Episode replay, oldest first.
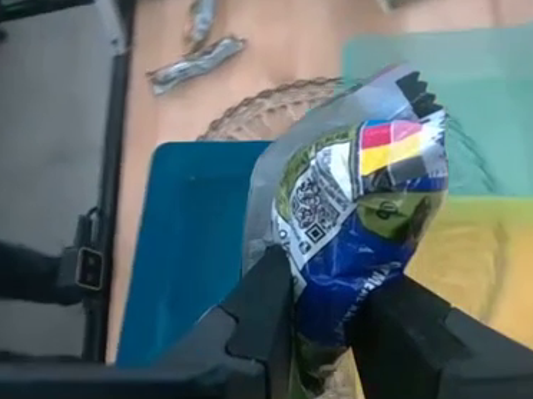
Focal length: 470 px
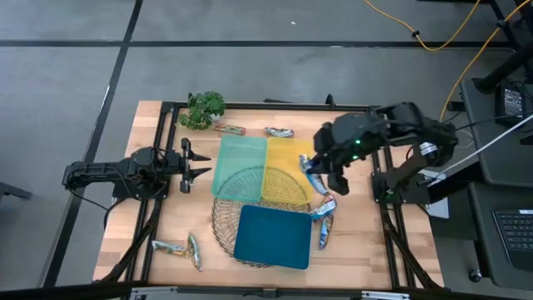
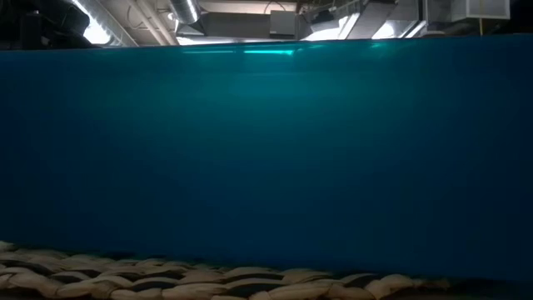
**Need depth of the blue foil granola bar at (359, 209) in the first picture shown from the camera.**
3.1 inches

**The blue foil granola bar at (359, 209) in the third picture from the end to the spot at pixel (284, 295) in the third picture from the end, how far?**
0.8 inches

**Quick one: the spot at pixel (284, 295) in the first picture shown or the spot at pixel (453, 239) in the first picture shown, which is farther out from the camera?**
The spot at pixel (453, 239) in the first picture shown

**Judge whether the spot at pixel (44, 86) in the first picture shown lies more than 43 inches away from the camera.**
Yes

